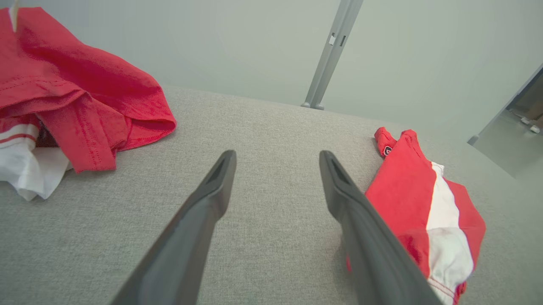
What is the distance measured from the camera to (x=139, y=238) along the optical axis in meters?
0.184

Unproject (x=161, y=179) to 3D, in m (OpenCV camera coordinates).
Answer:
(-0.126, 0.038, 0.235)

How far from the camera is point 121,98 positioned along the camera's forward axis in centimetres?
27.1

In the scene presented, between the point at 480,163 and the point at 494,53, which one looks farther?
the point at 494,53

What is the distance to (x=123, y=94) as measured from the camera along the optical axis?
268 mm

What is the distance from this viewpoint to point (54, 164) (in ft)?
0.649

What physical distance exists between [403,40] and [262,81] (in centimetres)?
52.7

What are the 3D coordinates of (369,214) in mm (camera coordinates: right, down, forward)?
(33, 23, 68)

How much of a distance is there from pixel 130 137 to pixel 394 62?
886 millimetres

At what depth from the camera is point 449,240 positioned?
0.551ft

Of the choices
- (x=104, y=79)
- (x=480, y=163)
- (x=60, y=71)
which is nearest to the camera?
(x=60, y=71)

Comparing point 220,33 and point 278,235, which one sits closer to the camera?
point 278,235

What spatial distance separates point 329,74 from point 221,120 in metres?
0.574

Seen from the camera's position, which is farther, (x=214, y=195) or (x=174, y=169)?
(x=174, y=169)

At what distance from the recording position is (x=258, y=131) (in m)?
0.347

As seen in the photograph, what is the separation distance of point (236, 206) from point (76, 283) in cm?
14.4

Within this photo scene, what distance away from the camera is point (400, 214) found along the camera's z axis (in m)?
0.234

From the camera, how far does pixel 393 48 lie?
0.742 metres

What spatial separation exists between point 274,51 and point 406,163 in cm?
55.1

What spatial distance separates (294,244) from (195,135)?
0.661 ft

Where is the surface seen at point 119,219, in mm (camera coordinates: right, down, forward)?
(-144, 70, 192)

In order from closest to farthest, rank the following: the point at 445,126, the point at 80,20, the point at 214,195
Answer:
the point at 214,195, the point at 80,20, the point at 445,126

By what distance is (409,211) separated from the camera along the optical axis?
0.238m
